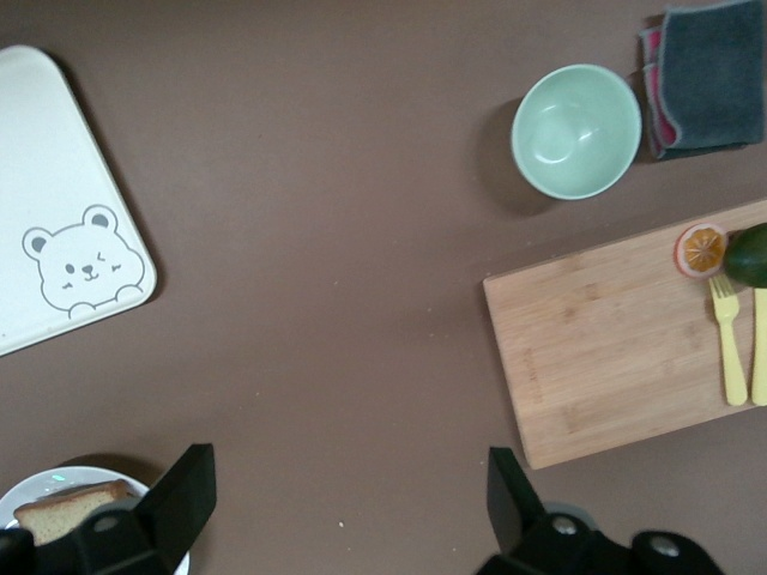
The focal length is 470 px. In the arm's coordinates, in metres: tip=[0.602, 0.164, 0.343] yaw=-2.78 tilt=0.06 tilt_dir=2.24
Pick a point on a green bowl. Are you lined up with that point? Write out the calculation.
Green bowl: at (577, 131)
Where the gripper would land: (367, 287)
Offset right in the image: about 0.216 m
Offset up in the image: about 0.160 m
Image right, in the arm's axes = (cos(yaw), sin(yaw)) = (cos(-2.78), sin(-2.78)) = (-0.935, -0.354)
Image up, in the arm's axes = (-sin(yaw), cos(yaw)) = (0.354, -0.935)
Move = offset right * image right + offset up * image up = 0.216 * (-0.935, -0.354) + 0.160 * (0.354, -0.935) = (-0.145, -0.226) m
Goal = tip + move = (0.602, 0.164) + (-0.145, -0.226) = (0.457, -0.062) m
Distance to move = sqrt((-0.145)^2 + (-0.226)^2) = 0.269 m
Lined up (within 0.02 m)? 0.269 >= 0.02, so no
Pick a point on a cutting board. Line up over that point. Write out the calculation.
Cutting board: at (608, 336)
Where the gripper would land: (367, 287)
Offset right in the image: about 0.267 m
Offset up in the image: about -0.057 m
Image right, in the arm's axes = (cos(yaw), sin(yaw)) = (cos(-2.78), sin(-2.78)) = (-0.935, -0.354)
Image up, in the arm's axes = (-sin(yaw), cos(yaw)) = (0.354, -0.935)
Move = offset right * image right + offset up * image up = 0.267 * (-0.935, -0.354) + (-0.057) * (0.354, -0.935) = (-0.270, -0.041) m
Goal = tip + move = (0.602, 0.164) + (-0.270, -0.041) = (0.332, 0.123) m
Distance to move = sqrt((-0.270)^2 + (-0.041)^2) = 0.273 m
Lined up before the move (within 0.02 m)? 0.273 >= 0.02, so no
